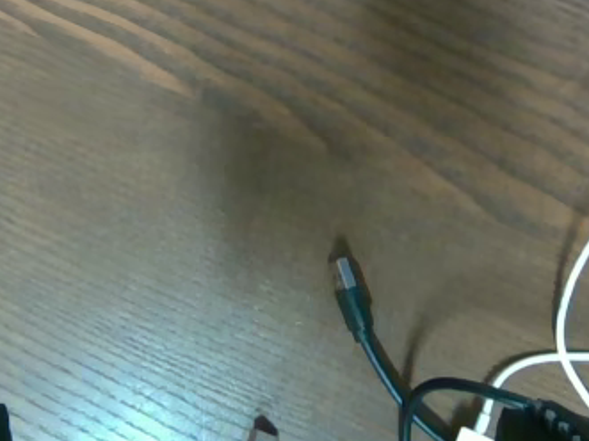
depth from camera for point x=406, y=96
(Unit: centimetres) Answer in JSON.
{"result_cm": 25.7}

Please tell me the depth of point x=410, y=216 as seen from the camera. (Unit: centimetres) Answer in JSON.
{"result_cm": 25.2}

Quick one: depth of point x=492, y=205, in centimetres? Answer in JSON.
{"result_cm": 25.5}

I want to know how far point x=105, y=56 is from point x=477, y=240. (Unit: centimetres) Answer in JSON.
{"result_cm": 18.1}

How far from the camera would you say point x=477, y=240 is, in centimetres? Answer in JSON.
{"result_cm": 25.3}

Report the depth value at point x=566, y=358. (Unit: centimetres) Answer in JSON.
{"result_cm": 24.9}

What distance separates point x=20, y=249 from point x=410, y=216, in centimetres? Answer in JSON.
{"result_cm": 16.8}

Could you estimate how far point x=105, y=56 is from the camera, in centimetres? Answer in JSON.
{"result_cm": 25.1}

